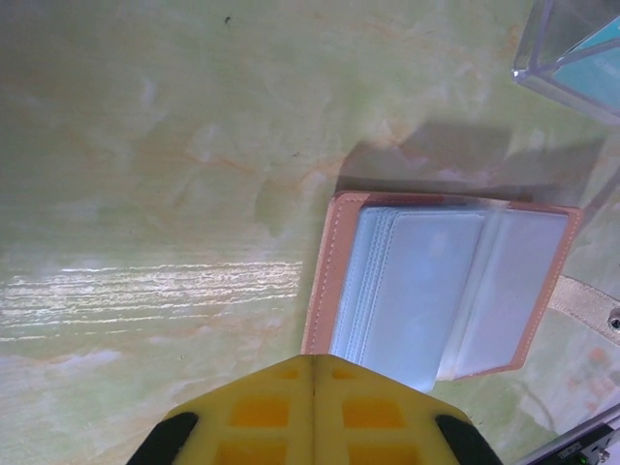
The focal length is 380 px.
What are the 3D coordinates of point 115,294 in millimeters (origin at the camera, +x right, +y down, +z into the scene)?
(-59, 19, 114)

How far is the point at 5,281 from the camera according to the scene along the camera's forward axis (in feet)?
0.325

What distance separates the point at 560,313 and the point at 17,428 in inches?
12.50

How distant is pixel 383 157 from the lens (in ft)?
0.476

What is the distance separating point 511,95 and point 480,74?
2.4 cm

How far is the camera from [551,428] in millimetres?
365

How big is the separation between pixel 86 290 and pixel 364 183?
99 millimetres

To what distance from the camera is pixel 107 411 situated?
127 mm

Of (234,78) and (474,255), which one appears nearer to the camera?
(234,78)

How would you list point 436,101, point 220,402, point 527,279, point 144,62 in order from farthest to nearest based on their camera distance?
point 527,279, point 436,101, point 144,62, point 220,402

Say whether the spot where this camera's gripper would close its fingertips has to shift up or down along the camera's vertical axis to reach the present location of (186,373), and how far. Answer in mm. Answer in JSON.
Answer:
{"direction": "down", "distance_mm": 21}

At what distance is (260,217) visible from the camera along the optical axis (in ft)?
0.422

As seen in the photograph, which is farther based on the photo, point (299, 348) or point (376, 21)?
point (299, 348)

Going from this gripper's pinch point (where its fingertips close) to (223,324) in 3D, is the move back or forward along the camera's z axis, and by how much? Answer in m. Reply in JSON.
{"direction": "forward", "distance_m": 0.042}

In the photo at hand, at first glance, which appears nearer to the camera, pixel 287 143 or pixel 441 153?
pixel 287 143

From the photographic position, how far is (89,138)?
9.7 centimetres

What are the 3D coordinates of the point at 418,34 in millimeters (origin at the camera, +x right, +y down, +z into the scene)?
(38, -70, 133)

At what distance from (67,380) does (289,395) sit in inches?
3.38

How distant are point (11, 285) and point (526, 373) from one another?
0.320m

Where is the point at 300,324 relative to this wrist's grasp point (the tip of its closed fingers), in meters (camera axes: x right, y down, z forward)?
(-0.005, 0.008, 0.060)

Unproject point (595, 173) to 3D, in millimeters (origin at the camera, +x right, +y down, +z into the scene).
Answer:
(173, -35, 228)

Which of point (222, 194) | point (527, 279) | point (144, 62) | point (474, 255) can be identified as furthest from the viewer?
point (527, 279)

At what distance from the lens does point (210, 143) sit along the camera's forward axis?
11.2 cm

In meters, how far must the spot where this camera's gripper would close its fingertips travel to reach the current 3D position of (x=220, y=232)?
0.051

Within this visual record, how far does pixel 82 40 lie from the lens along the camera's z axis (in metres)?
0.089

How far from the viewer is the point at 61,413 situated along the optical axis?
0.392 ft

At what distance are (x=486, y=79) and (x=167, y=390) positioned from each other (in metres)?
0.174
